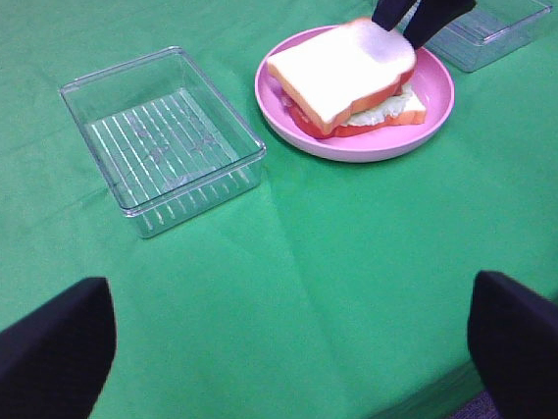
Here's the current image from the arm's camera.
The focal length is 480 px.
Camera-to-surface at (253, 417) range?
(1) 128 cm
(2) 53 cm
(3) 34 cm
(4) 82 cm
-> (3) 34 cm
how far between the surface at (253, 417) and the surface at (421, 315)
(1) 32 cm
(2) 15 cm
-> (2) 15 cm
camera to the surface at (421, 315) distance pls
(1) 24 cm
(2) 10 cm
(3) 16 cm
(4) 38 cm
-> (4) 38 cm
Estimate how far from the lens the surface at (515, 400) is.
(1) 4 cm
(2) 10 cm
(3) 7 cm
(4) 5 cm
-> (2) 10 cm
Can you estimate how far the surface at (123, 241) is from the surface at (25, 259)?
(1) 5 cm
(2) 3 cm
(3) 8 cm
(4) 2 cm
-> (3) 8 cm
